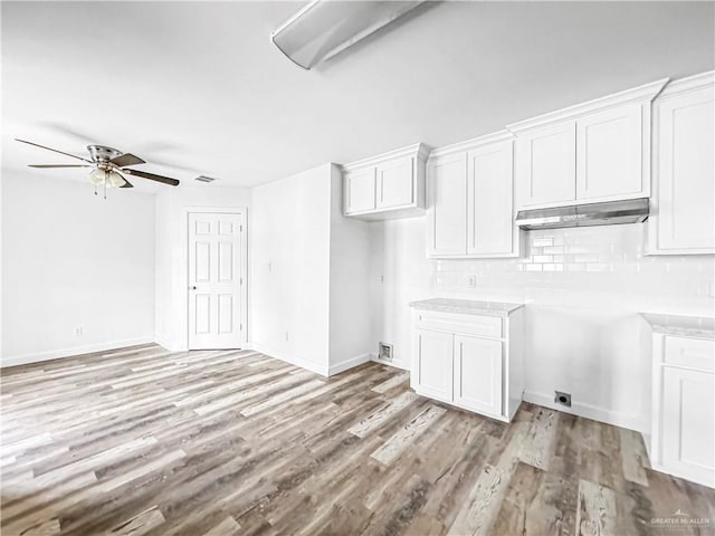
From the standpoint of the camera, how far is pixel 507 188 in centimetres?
278

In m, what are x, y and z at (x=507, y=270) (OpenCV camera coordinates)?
(1.50, 0.03, 3.06)

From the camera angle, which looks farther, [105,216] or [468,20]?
[105,216]

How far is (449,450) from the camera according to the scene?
220 centimetres

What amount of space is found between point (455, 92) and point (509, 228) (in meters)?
1.28

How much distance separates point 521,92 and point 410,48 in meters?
0.96

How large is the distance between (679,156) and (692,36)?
77 cm

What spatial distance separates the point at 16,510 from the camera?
1665 millimetres

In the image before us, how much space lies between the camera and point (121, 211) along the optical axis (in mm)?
4871

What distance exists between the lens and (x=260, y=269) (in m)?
4.70

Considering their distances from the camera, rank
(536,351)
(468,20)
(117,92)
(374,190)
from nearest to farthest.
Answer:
(468,20) → (117,92) → (536,351) → (374,190)

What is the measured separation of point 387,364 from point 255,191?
329cm

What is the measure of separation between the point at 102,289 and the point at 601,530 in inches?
243

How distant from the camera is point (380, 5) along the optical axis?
1325 mm

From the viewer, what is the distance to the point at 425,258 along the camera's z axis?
3705mm

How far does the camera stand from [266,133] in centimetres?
286

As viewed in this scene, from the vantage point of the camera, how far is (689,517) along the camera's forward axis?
1.61 m

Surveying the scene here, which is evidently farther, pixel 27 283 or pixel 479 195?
pixel 27 283

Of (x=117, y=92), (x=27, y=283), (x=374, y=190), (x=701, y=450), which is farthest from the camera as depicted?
(x=27, y=283)

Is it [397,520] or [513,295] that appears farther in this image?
[513,295]

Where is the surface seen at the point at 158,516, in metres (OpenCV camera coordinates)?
(-1.06, 1.32, 1.63)

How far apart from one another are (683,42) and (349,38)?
182cm

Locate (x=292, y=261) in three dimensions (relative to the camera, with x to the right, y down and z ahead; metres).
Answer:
(-0.89, -0.08, 4.18)
